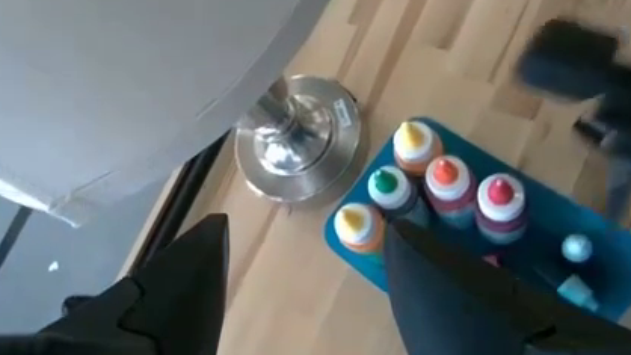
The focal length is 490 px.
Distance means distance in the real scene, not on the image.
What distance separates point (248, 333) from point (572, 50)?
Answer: The distance is about 34.8 cm.
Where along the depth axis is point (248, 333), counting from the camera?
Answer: Estimated at 45.4 cm.
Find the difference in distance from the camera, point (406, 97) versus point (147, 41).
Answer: Point (406, 97) sits 32.4 cm further back.
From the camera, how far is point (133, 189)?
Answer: About 18.8 cm.
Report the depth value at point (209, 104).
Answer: That's 17.2 cm.
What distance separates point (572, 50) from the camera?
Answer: Estimated at 24.0 cm.
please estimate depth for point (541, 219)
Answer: Depth: 36.9 cm.
